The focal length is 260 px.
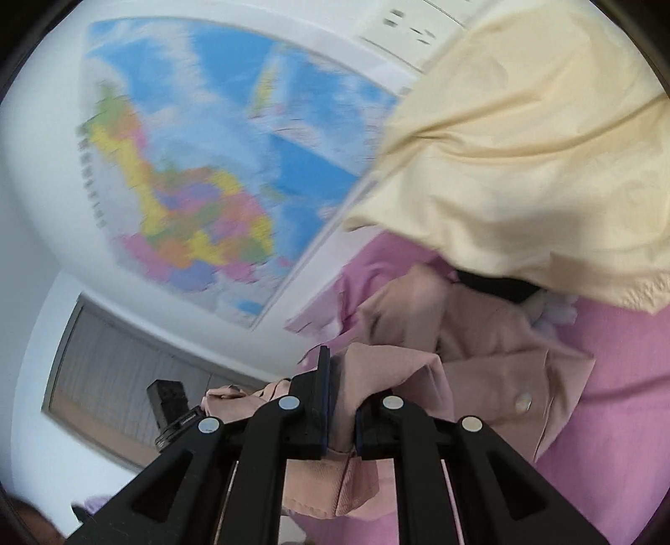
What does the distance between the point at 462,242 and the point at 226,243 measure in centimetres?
48.7

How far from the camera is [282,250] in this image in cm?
51.0

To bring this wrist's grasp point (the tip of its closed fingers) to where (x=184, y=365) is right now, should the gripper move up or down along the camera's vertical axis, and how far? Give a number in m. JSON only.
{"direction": "down", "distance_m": 0.434}

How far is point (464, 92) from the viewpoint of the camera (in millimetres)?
133

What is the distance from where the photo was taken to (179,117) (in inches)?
11.03

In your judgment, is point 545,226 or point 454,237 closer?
point 545,226

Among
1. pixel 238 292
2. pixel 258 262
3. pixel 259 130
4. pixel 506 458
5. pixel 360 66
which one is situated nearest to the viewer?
pixel 506 458

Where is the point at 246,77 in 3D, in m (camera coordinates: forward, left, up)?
(0.237, 0.119, 0.273)

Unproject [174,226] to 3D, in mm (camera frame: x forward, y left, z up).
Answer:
(488, 370, 135)

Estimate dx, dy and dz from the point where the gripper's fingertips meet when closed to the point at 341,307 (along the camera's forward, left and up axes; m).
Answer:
(0.441, -0.009, -0.011)

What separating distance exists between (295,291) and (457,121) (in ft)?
1.793

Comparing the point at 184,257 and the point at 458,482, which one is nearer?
the point at 458,482

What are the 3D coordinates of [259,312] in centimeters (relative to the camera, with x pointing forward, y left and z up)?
(77.1, 24.2, -8.4)

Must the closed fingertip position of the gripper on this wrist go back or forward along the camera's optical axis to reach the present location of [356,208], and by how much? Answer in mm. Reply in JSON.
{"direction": "forward", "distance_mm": 122}

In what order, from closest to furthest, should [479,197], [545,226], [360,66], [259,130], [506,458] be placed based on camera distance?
[506,458] < [545,226] < [479,197] < [360,66] < [259,130]

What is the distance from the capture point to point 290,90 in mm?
252

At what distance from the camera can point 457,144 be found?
14.4 cm

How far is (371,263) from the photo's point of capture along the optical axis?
0.455 metres

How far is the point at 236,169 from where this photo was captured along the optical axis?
14.21 inches

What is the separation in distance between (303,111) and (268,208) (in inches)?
7.50

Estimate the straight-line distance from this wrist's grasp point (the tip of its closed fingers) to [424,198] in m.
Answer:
0.133

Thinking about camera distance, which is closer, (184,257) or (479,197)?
(479,197)

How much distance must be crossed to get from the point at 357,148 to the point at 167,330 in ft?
4.649

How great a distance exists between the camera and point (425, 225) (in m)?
0.189

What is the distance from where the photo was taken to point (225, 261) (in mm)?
574

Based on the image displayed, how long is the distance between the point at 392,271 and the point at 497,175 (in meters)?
0.314

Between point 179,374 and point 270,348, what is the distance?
73.3 cm
